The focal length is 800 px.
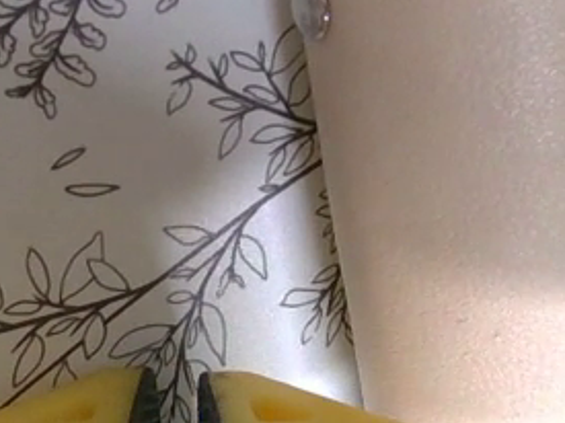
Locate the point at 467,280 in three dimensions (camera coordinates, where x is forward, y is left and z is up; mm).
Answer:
(90, -19, -7)

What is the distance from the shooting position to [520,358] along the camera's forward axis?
95mm

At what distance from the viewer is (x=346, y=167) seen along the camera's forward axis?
0.293 feet

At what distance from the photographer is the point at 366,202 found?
0.09 metres

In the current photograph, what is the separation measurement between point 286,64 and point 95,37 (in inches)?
0.93

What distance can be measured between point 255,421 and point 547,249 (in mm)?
36

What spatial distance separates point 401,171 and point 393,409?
3.2cm

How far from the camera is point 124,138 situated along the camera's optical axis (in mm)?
83

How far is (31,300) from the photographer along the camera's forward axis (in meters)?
0.08

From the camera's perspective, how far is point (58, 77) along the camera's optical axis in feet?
0.25

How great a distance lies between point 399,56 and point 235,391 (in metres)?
0.04

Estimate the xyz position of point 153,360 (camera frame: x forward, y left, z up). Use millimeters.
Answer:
(95, 15, -17)

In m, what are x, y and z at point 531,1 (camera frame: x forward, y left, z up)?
(0.079, -0.024, 0.020)

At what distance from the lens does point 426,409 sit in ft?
0.33

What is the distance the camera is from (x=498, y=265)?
8.9 cm

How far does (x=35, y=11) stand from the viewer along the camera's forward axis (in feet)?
0.24

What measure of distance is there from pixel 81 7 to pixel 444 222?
4.3 centimetres
